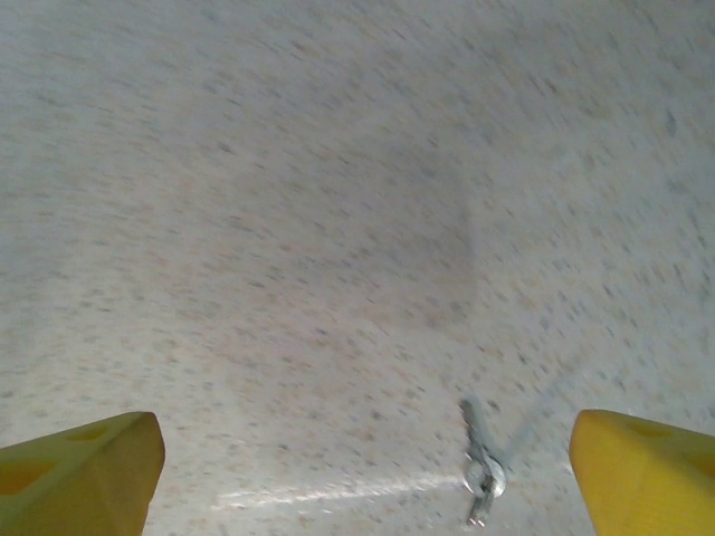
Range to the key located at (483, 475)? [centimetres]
18.2 cm
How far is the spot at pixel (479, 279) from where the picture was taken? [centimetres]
18.5 cm
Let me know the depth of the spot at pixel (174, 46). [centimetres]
21.8 cm
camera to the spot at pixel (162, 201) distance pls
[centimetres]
21.8 cm
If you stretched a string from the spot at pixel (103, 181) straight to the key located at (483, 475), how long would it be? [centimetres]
23.2 cm
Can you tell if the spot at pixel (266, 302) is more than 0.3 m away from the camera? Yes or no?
no
